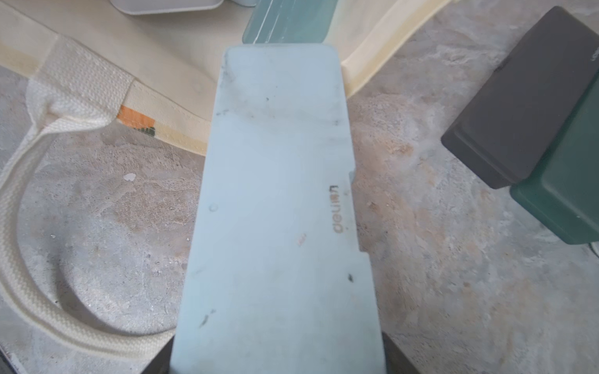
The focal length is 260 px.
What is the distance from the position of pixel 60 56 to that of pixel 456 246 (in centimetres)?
29.7

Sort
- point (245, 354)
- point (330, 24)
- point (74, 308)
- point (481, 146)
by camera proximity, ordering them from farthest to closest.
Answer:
point (481, 146)
point (74, 308)
point (330, 24)
point (245, 354)

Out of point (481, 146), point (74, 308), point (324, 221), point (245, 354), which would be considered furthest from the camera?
point (481, 146)

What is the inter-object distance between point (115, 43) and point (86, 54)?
0.62 inches

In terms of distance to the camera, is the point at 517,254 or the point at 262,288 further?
the point at 517,254

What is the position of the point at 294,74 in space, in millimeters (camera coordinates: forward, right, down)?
(132, -4, -52)

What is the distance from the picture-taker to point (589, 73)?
28.3 cm

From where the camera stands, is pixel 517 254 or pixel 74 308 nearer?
pixel 74 308

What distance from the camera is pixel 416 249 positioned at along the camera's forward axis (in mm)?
228

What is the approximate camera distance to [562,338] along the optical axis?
0.23m

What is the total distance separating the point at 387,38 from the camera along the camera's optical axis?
13.5 cm

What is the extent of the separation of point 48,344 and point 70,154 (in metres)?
0.13

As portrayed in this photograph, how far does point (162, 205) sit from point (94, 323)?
0.289 ft

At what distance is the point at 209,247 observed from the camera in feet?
0.28

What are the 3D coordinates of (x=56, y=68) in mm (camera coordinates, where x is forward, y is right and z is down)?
(123, -123, -56)

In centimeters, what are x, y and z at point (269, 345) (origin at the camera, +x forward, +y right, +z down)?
(7.0, -0.8, 4.0)

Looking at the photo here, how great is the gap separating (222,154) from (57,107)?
3.83 inches

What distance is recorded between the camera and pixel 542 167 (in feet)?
0.79

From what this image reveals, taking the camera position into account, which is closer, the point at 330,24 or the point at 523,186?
the point at 330,24

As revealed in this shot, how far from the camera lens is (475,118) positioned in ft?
0.81

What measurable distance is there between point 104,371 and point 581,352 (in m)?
0.36

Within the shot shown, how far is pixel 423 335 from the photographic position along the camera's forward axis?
208 millimetres

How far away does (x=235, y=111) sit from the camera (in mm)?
120
